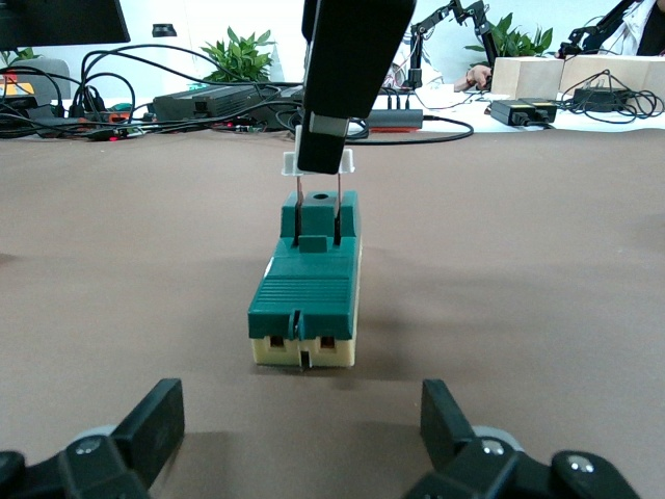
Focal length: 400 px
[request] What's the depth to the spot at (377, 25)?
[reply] 13.2cm
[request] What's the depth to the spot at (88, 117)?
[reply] 73.3cm
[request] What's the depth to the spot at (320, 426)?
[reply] 14.6cm
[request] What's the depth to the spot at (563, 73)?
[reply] 92.4cm
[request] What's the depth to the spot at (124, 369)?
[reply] 17.6cm
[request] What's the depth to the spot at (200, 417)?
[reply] 15.2cm
